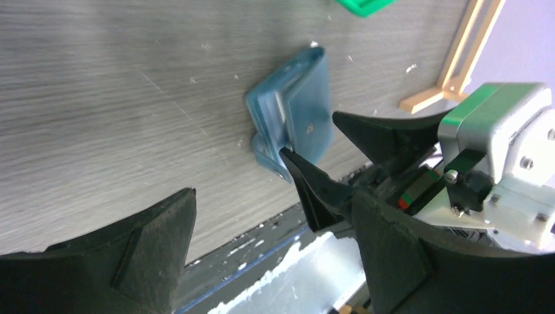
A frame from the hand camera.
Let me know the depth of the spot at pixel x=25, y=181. Roughly 14.3 cm.
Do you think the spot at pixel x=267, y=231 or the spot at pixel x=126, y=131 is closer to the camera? The spot at pixel x=126, y=131.
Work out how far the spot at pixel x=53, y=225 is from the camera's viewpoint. Roughly 16.3 cm.
